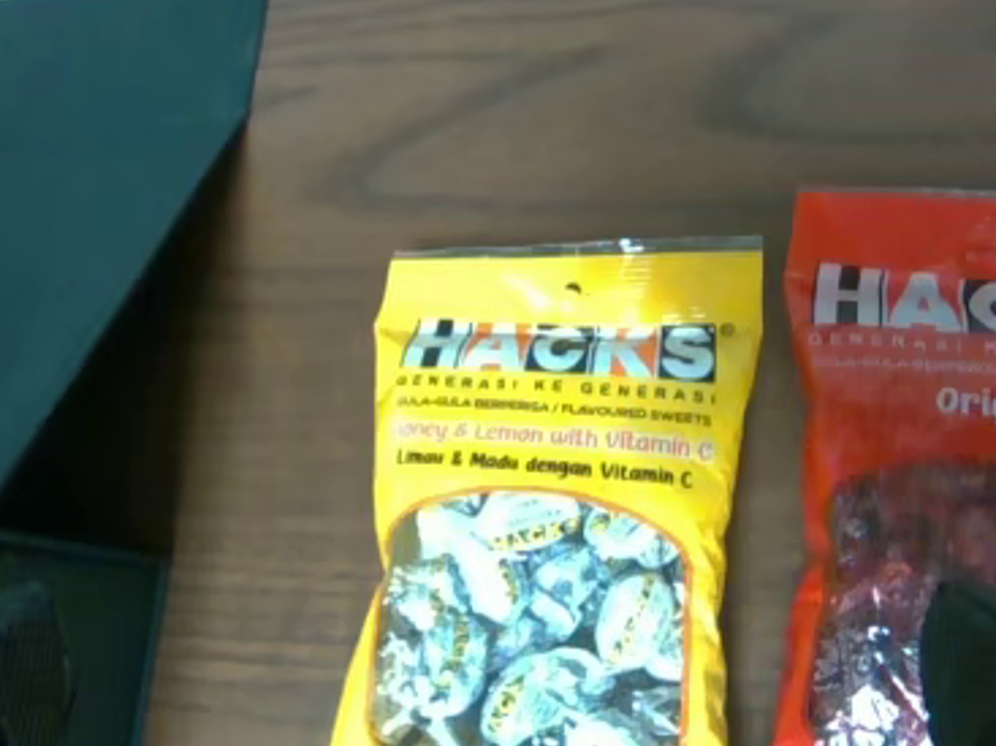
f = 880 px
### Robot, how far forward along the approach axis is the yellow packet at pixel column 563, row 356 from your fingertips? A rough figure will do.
150 mm more.

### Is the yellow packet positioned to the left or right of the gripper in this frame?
Hmm, right.

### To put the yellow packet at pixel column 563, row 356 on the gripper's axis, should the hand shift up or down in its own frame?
It's down.

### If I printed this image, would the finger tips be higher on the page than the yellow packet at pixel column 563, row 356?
No.

